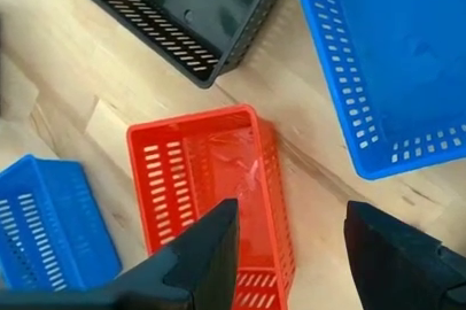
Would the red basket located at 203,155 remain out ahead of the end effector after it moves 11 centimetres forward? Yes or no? Yes.
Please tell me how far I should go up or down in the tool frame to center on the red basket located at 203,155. Shift 0.066 metres down.
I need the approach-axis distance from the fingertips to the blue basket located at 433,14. Looks like 0.167 metres.
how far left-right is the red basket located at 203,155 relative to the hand Estimate: 0.064 metres to the left.
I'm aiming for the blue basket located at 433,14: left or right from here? The answer is right.
